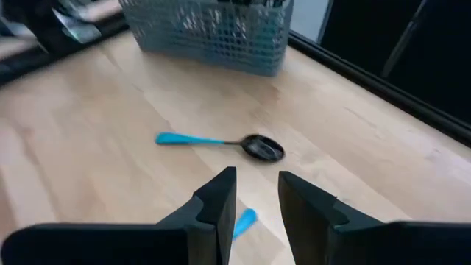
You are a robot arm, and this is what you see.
| distance from fingertips to the basket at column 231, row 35 (mm) | 353 |
| distance from fingertips to the light-blue handle at column 167, row 138 (mm) | 286 |
